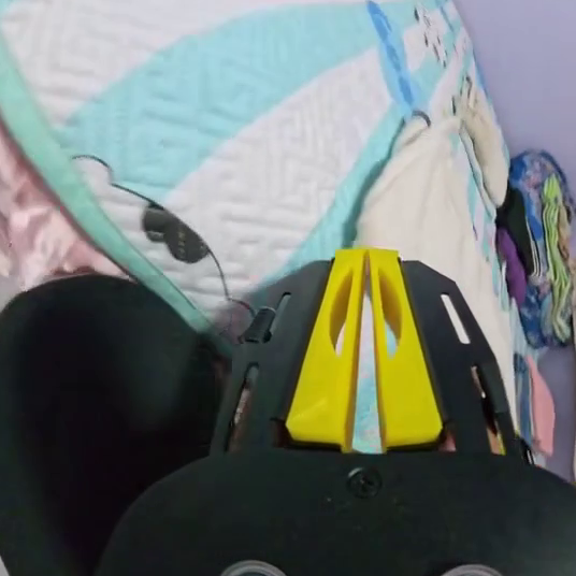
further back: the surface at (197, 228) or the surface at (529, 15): surface at (529, 15)
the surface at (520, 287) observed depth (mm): 991
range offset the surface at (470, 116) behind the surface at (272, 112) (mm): 477
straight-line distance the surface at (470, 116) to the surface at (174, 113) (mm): 908
